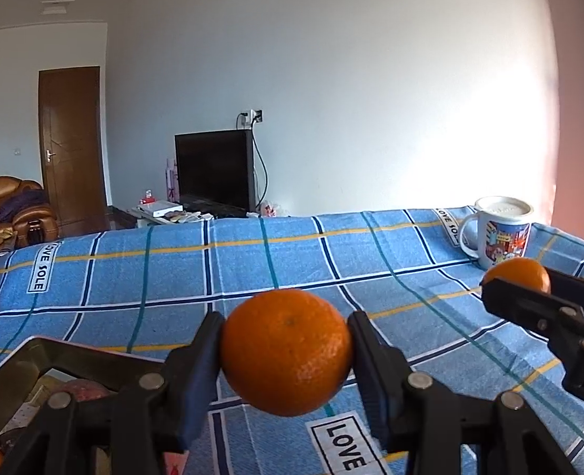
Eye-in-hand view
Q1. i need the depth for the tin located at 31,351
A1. 18.4 centimetres

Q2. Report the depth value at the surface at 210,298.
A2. 34.8 centimetres

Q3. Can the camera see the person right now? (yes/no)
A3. No

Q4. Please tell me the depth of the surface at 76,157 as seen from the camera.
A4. 340.9 centimetres

